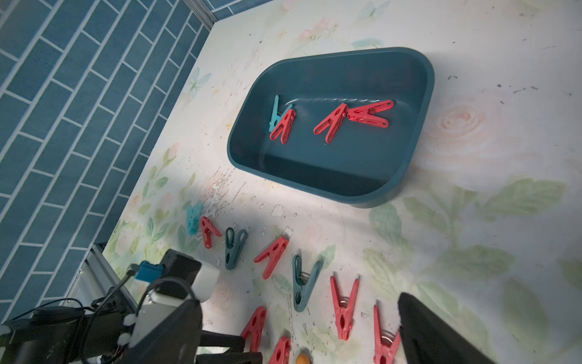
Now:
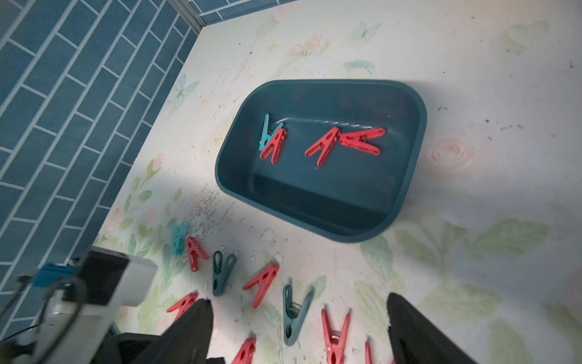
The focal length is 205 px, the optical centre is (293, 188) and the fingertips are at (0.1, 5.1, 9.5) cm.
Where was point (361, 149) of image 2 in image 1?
[369, 122]
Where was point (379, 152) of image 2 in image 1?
[387, 124]
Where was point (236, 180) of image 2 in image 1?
[248, 157]
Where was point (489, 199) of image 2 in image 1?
[501, 162]
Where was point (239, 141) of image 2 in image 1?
[250, 122]
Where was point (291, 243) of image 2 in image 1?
[300, 216]
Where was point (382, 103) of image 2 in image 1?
[390, 74]
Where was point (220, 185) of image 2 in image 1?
[233, 162]
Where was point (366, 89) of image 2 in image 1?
[373, 59]
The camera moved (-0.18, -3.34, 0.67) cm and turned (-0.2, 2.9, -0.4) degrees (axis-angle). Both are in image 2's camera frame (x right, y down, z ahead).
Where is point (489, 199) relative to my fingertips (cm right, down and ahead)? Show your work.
Match in image 1: (501, 162)
Lens distortion: small
With the camera's turn undone = (501, 162) rotated by (0.2, -2.9, 0.4) degrees = (481, 164)
Parallax in y = 164 - 199 = -35 px
Pixels from centre = 164 - 188 = -24 px
Depth = (focal length * move down - pixels from centre * move ahead) / parallax = (205 * (-3.34) - (-24) * 0.67) / (-35) = (-684.7 - (-16.08)) / (-35) = -668.62 / (-35) = 19.1 cm
Right of the camera = (x - centre x) * depth / focal length = (489 - 293) * 19.1 / 205 = 18.3 cm
Down from the camera = (y - centre y) * depth / focal length = (199 - 188) * 19.1 / 205 = 1.0 cm
From the fingertips = (right, down, depth) - fingertips = (18.3, 1.0, 19.1) - (0.1, 5.1, 9.5) = (18.2, -4.1, 9.6) cm
If I closed now, would that point be between the fingertips? no
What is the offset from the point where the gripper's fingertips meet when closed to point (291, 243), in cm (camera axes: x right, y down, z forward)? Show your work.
Match in image 1: (300, 216)
Lens distortion: small, but non-square pixels can throw off triangulation
Depth ~ 27.7 cm
Right of the camera ~ -0.3 cm
Down from the camera ~ 6.9 cm
From the fingertips = (right, down, depth) - fingertips = (-0.3, 6.9, 27.7) - (0.1, 5.1, 9.5) = (-0.4, 1.8, 18.2) cm
If I closed now, would that point be between the fingertips? no
